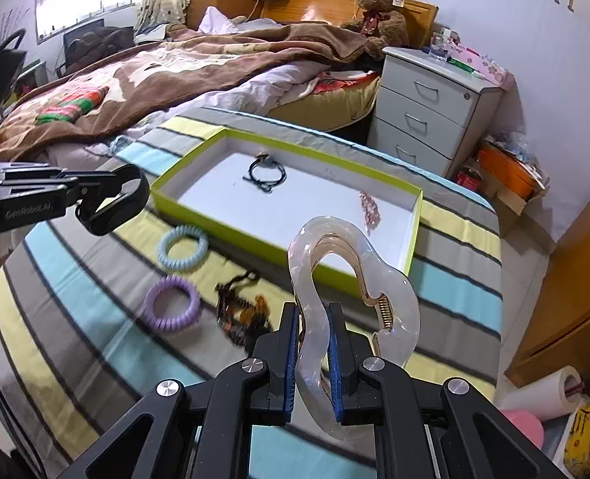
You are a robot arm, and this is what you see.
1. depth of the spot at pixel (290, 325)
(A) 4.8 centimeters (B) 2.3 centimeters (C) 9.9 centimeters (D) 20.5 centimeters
(C)
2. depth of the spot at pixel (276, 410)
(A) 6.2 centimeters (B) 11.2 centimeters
(A)
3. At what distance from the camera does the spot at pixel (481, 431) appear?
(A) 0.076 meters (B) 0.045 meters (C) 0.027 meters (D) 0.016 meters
(B)
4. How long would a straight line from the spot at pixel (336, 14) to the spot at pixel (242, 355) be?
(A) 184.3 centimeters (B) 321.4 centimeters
(A)
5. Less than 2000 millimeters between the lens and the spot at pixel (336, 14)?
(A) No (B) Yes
(B)
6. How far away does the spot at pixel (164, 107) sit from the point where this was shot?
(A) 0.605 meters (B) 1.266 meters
(A)
